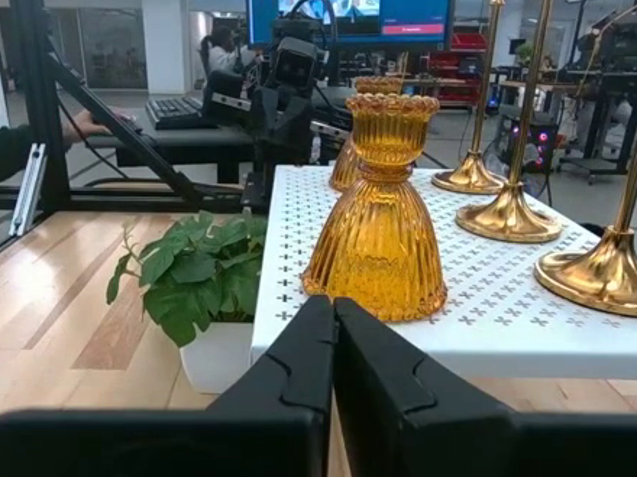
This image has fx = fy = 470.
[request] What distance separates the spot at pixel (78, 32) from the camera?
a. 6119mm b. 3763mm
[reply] b. 3763mm
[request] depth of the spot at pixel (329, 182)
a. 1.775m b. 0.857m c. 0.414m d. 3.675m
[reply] c. 0.414m
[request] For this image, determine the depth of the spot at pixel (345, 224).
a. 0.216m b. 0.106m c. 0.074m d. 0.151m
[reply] a. 0.216m
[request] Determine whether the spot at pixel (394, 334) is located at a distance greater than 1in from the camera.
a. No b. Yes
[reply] b. Yes
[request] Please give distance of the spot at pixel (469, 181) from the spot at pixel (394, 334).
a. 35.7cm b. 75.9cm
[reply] a. 35.7cm
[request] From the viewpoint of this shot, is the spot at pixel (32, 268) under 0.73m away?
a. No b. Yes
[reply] b. Yes
